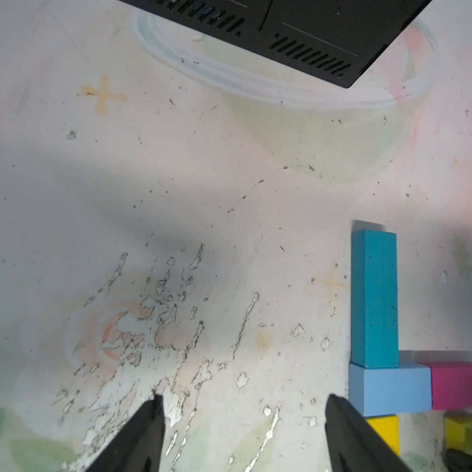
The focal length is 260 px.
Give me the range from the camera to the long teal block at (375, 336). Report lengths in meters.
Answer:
Roughly 0.178 meters
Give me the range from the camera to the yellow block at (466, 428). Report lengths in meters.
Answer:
Roughly 0.193 meters
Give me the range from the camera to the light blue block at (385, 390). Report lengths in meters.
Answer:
Roughly 0.175 meters
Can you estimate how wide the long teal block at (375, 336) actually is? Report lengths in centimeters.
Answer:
Roughly 3.1 centimeters
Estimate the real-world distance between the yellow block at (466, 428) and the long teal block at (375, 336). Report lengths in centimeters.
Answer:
Roughly 10.2 centimeters
